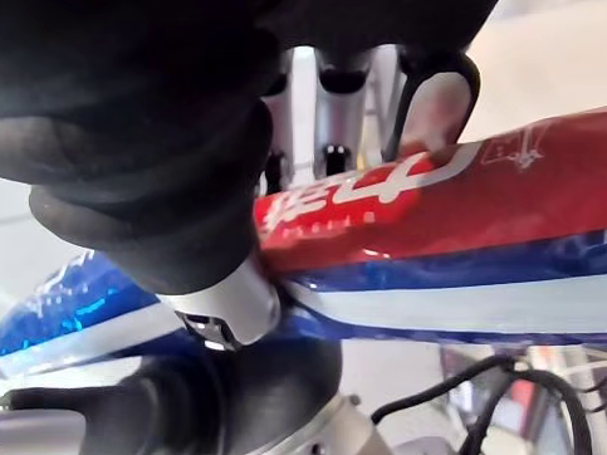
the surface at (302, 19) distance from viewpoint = 6.4 cm
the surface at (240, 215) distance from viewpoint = 7.1 cm
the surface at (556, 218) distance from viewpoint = 7.3 cm
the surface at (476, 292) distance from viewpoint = 8.1 cm
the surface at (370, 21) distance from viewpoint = 7.0 cm
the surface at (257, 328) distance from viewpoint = 9.6 cm
